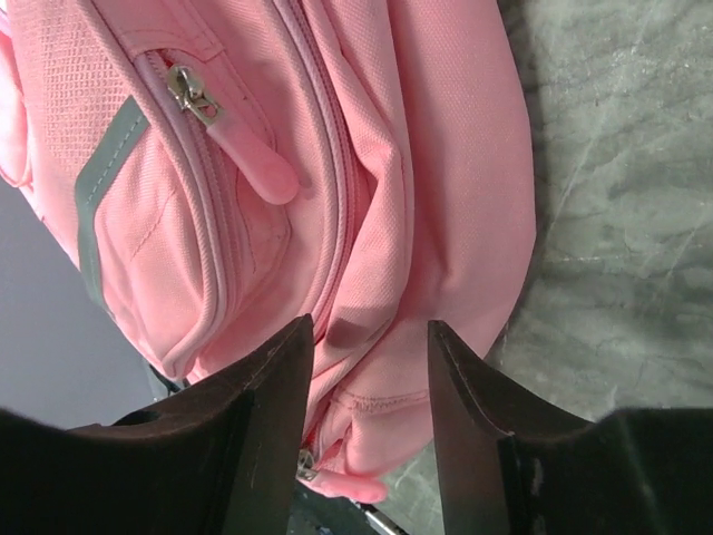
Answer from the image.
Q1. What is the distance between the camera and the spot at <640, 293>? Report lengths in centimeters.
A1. Around 13.3 cm

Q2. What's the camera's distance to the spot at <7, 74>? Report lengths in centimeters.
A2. Around 25.0 cm

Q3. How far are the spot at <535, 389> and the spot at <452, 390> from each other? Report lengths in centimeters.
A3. Around 10.2 cm

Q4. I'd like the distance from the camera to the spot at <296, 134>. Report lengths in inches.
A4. Around 5.6 in

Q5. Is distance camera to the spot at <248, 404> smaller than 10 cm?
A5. Yes

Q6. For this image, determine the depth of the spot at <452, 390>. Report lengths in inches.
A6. Around 3.4 in

